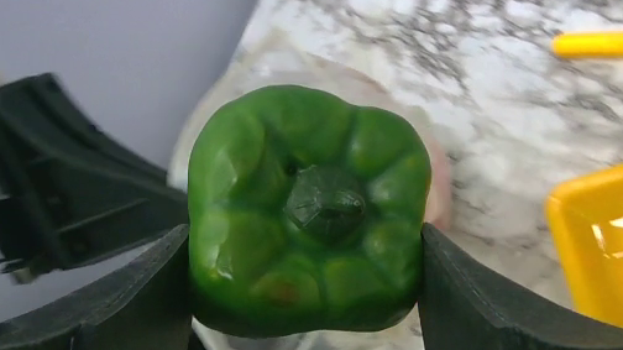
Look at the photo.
Measured across, the green pepper @ (310, 182) comes to six centimetres.
The green pepper @ (310, 182) lies at roughly twelve centimetres from the camera.
